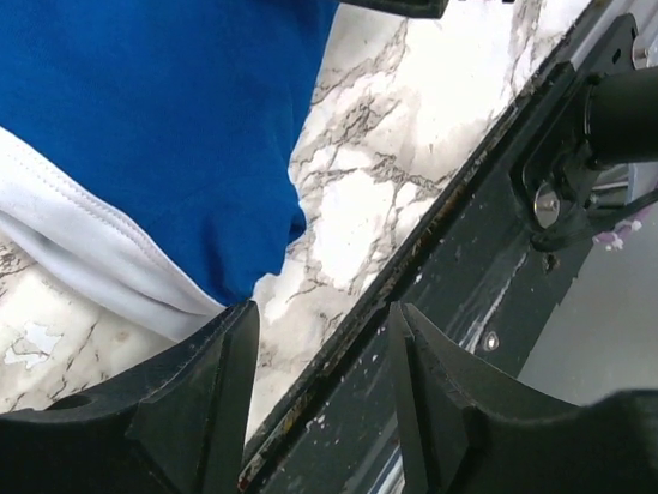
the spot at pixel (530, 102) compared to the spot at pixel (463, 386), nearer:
spot at pixel (463, 386)
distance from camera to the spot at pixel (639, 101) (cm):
28.8
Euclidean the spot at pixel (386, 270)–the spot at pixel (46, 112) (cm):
15.7
